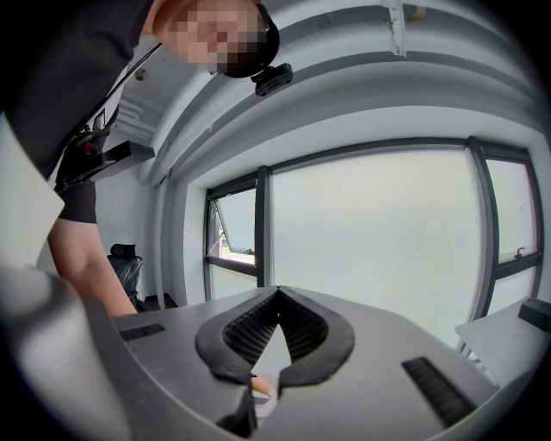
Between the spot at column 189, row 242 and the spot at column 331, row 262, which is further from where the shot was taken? The spot at column 189, row 242.
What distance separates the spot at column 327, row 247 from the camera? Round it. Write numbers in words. Eighty-one centimetres.
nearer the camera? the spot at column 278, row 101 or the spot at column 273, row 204 The spot at column 278, row 101.
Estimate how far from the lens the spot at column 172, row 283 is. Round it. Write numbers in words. One hundred forty-nine centimetres.
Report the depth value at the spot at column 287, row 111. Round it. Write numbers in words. Sixty-four centimetres.
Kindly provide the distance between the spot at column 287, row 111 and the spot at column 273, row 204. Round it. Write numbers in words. Sixty-seven centimetres.
